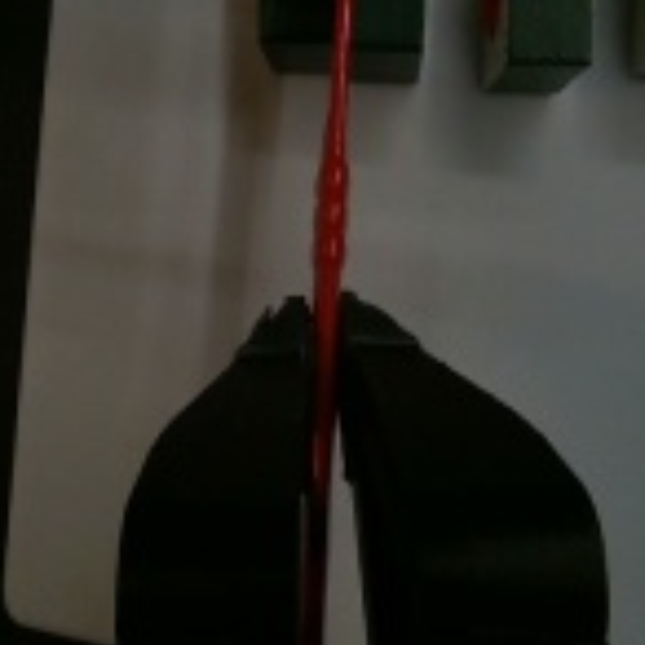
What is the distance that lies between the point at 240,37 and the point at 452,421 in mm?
158

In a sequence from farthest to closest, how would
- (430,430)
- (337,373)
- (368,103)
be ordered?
(368,103), (337,373), (430,430)

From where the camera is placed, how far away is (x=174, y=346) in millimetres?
225

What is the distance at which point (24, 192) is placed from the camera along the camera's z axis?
0.732ft

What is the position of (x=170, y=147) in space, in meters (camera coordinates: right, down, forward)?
(-0.050, -0.043, 0.221)

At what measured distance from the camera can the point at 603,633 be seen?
0.076 metres

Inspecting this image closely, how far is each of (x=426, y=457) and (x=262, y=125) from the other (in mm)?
153

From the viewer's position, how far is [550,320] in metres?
0.221

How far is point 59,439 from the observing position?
0.227 meters

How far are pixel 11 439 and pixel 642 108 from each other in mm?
219

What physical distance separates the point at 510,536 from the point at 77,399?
0.182 meters

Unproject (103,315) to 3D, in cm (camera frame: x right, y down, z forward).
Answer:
(-7.3, -0.2, 22.5)

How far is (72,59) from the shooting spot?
0.221m

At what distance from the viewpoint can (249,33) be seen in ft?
0.718

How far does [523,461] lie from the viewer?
3.18 inches

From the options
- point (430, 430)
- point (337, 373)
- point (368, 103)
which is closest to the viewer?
point (430, 430)

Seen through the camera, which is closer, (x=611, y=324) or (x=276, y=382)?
(x=276, y=382)

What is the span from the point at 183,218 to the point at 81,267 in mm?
37

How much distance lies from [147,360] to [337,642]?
0.091m

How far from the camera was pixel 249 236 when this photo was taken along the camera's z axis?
222mm

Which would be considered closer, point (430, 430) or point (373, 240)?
point (430, 430)

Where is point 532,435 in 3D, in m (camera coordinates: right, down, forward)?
(0.025, 0.010, 0.086)

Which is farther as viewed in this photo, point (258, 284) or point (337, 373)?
point (258, 284)
